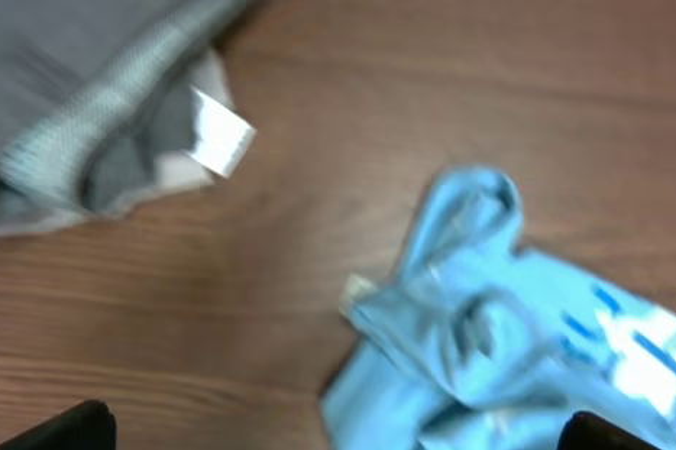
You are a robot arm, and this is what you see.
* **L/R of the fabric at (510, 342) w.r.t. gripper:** Right.
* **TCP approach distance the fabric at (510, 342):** 6.2 inches.
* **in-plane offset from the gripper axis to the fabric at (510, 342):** 4.0 inches to the right / 3.6 inches down.
